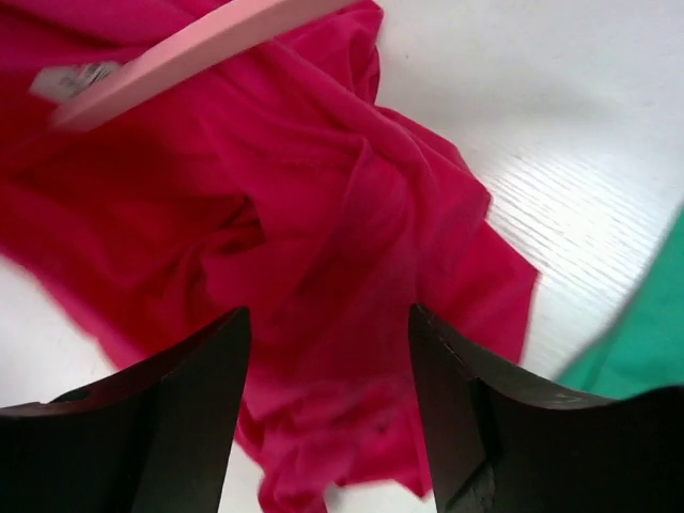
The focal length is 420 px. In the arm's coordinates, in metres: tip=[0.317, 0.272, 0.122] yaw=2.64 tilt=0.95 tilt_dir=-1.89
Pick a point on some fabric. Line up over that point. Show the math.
Fabric: at (260, 187)
Going straight down, the gripper lands at: (348, 309)
Offset right in the picture: about -0.038 m
Offset up in the picture: about 0.052 m
Picture right, in the arm's axes = (cos(yaw), sin(yaw)) = (cos(2.64), sin(2.64)) = (-0.877, 0.481)
Picture up, in the arm's axes = (-sin(yaw), cos(yaw)) = (-0.481, -0.877)
Move = offset right * picture right + offset up * picture up = -0.038 * (-0.877, 0.481) + 0.052 * (-0.481, -0.877) = (0.008, -0.064) m
New position = tip + move = (0.317, 0.272) + (0.008, -0.064) = (0.325, 0.208) m
Length of the move = sqrt(0.008^2 + (-0.064)^2) = 0.064 m
Lined up to begin with (within 0.02 m)? 0.064 >= 0.02, so no
